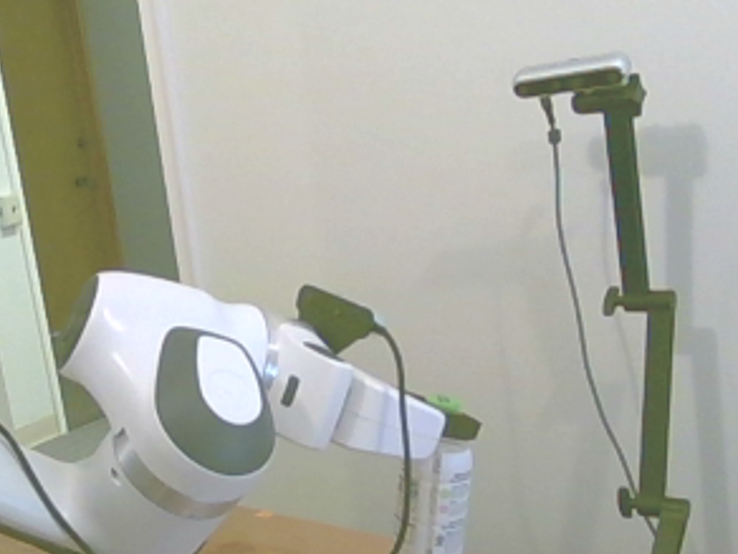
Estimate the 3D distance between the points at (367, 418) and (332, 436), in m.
0.027
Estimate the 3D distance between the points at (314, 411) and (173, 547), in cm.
14.4
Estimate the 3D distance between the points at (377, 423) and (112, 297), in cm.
19.5
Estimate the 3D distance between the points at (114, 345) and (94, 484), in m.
0.094
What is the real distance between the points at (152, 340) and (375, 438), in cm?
17.3
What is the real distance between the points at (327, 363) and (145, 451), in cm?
14.7
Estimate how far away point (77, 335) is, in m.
0.634
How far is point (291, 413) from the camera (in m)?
0.604
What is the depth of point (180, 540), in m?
0.582
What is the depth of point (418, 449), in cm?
68.6
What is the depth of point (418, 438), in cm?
68.4
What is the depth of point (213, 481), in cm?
58.1
